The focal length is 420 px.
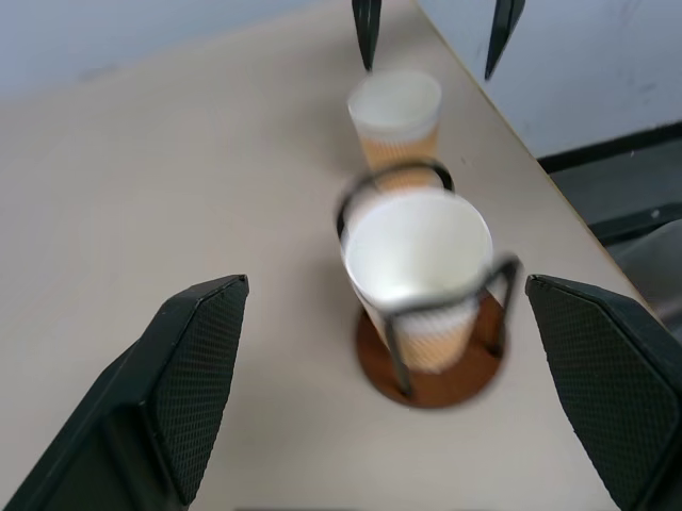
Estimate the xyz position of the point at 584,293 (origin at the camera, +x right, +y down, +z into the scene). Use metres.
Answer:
(0.047, 0.007, 0.081)

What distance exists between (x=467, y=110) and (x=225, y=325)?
1.296ft

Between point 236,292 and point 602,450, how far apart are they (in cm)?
7.8

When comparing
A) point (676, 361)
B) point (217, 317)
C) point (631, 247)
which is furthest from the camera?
point (631, 247)

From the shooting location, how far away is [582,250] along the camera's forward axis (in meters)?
0.306

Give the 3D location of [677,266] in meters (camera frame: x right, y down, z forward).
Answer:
(0.315, 0.009, 0.388)

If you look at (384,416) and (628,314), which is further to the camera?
(384,416)

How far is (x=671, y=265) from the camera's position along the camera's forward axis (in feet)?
1.289

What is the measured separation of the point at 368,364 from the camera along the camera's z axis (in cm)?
27.7

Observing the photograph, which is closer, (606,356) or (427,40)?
(606,356)

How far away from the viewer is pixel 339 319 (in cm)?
30.6

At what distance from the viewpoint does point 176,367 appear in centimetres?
6.5

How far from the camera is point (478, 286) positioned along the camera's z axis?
175mm

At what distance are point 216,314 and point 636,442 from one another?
0.247 ft

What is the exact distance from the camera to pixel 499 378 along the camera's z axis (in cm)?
26.4

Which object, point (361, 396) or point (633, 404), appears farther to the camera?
point (361, 396)

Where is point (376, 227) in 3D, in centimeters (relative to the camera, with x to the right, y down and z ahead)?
(1.9, -1.6, 23.1)

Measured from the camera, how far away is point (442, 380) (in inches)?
10.31

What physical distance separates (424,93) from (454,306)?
0.676 ft

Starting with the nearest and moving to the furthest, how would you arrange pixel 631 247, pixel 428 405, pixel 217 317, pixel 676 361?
pixel 676 361, pixel 217 317, pixel 428 405, pixel 631 247

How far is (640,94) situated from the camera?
1.013 meters

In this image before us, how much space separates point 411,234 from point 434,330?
0.059 m
